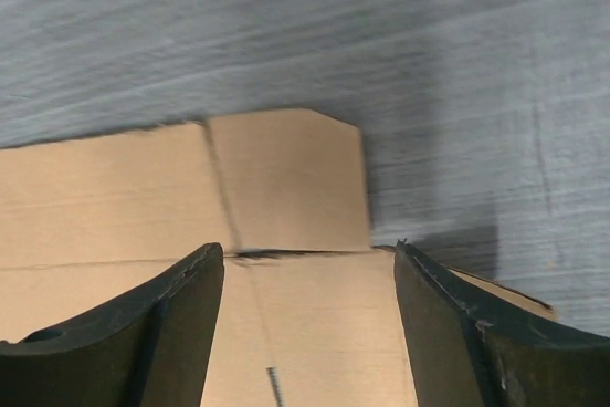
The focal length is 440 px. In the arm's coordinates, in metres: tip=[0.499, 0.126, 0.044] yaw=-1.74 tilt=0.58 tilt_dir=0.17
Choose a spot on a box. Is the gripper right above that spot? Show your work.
Box: at (75, 221)
Going straight down, the gripper lands at: (319, 223)
Gap right in the picture: about -0.115 m
Gap up in the picture: about -0.009 m
Picture right, in the arm's axes = (cos(yaw), sin(yaw)) = (cos(-1.74), sin(-1.74)) = (-0.168, -0.986)
Picture up, in the arm's axes = (-sin(yaw), cos(yaw)) = (0.986, -0.168)
Move = gap right * picture right + gap up * picture up = -0.115 * (-0.168, -0.986) + (-0.009) * (0.986, -0.168) = (0.010, 0.115) m
Target = tip + move = (0.499, 0.126) + (0.010, 0.115) = (0.509, 0.241) m
Length of the move = sqrt(0.010^2 + 0.115^2) = 0.115 m
Lined up (within 0.02 m)? 0.115 >= 0.02, so no
